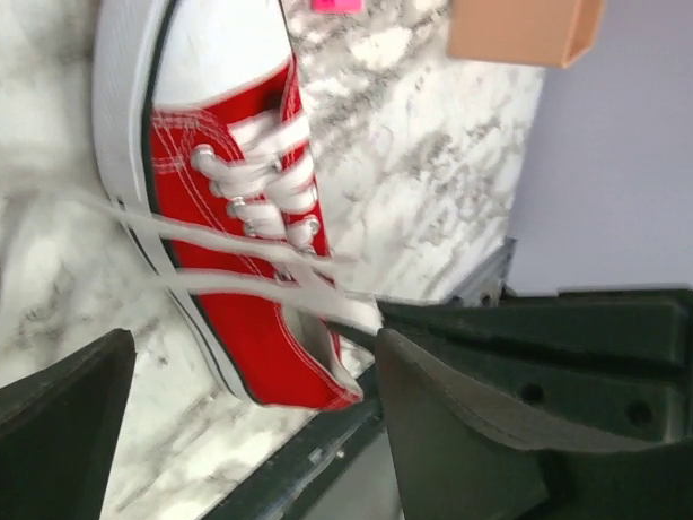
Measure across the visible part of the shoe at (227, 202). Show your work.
Physical span ~ 8.0 cm
Endpoints: (130, 234), (314, 175)
Span in pixels = sqrt((314 - 130)**2 + (234 - 175)**2) = 193 px
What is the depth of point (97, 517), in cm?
12.0
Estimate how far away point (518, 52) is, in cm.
36.3
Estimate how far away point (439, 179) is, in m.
0.476
